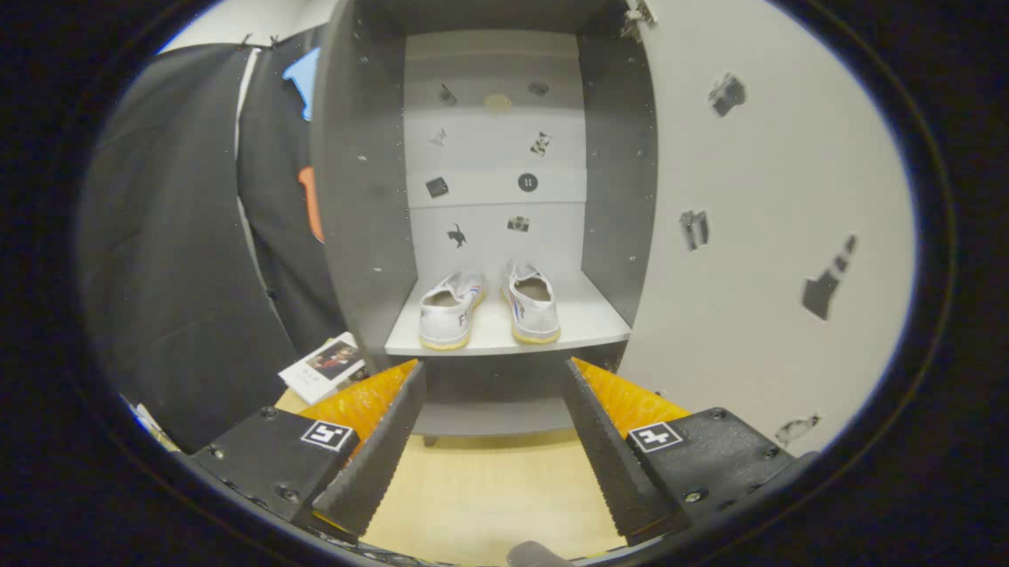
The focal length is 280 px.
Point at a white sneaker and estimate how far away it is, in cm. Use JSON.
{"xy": [442, 327], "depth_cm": 33.7}
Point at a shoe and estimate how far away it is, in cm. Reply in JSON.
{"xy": [536, 327], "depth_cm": 33.9}
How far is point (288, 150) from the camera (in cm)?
67.0
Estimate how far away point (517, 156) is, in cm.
51.7
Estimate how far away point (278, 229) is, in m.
0.734
